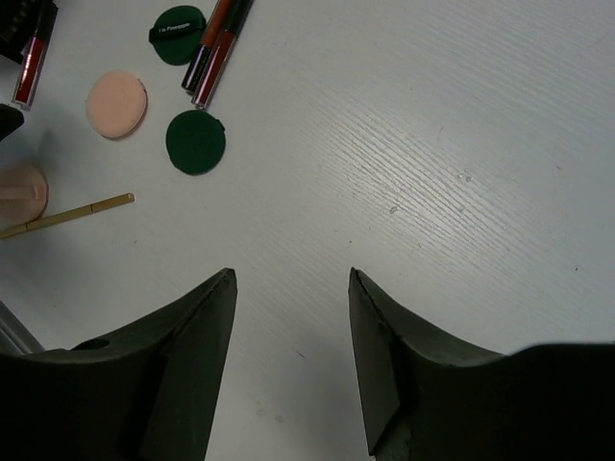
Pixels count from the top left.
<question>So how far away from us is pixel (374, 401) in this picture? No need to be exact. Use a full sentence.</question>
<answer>The z-distance from the camera to pixel (374, 401) is 9 cm.</answer>
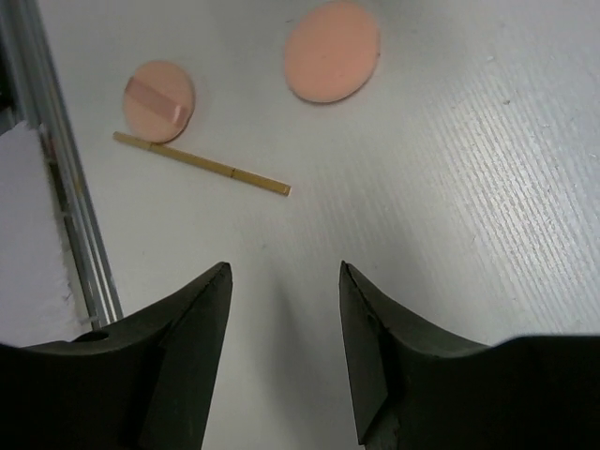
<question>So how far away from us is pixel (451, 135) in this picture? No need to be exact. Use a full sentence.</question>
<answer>The z-distance from the camera to pixel (451, 135) is 20 cm.</answer>
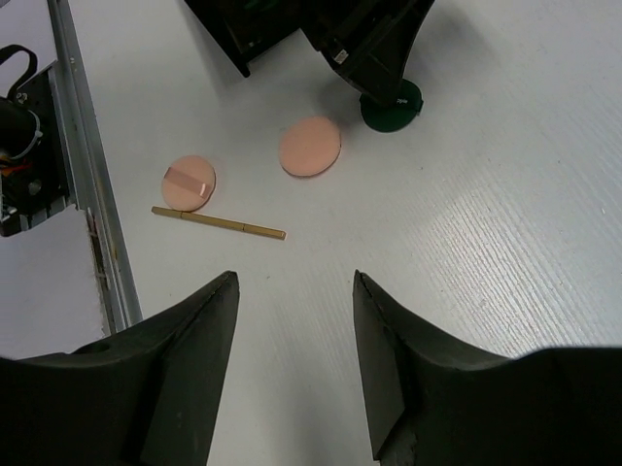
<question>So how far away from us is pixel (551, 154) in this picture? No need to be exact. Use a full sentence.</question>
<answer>The z-distance from the camera to pixel (551, 154) is 28 cm.</answer>
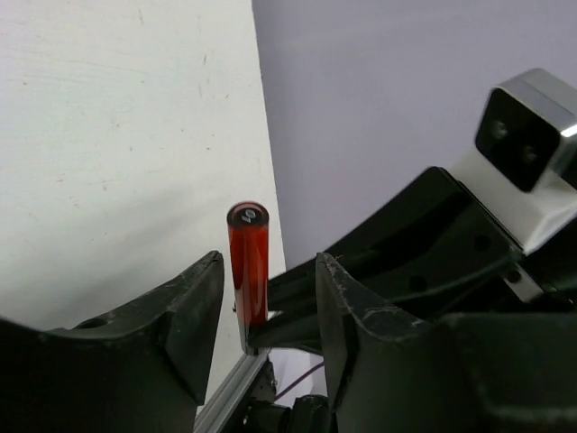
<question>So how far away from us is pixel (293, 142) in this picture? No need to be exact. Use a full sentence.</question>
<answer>The z-distance from the camera to pixel (293, 142) is 66 cm.</answer>
